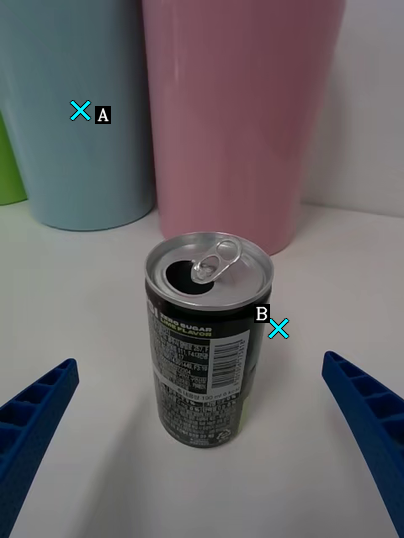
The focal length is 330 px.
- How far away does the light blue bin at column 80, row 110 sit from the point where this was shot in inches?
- about 11.3 inches
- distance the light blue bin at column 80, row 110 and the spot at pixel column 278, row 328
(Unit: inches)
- about 9.8 inches
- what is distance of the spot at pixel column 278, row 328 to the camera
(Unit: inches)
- about 9.7 inches
